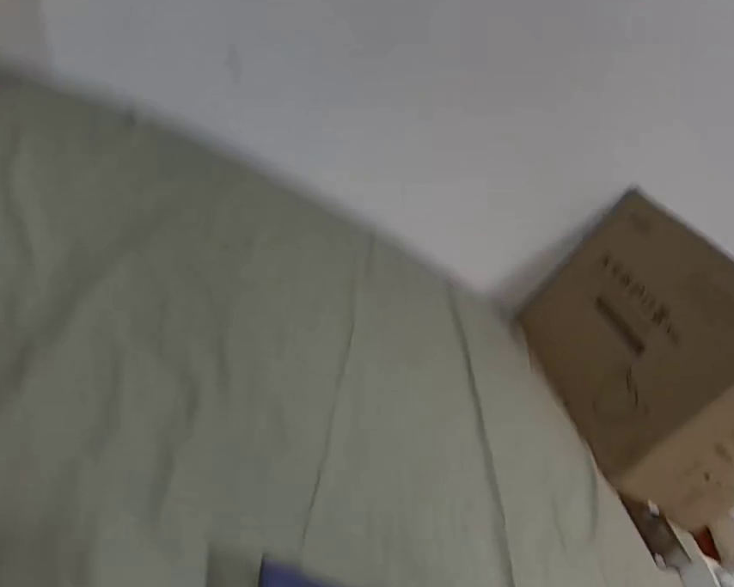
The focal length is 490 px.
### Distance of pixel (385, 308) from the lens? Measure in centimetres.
74.8 cm.

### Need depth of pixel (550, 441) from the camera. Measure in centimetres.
75.4 cm.

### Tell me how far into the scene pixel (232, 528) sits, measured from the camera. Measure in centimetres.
27.8 cm.

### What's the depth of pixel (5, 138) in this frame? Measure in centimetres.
51.9 cm.

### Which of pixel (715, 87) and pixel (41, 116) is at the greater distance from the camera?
Pixel (715, 87).

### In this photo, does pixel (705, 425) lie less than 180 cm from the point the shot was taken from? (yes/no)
Yes.

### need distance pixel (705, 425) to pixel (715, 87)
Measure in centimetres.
89.2 cm.

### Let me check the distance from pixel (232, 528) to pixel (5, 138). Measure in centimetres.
58.4 cm.

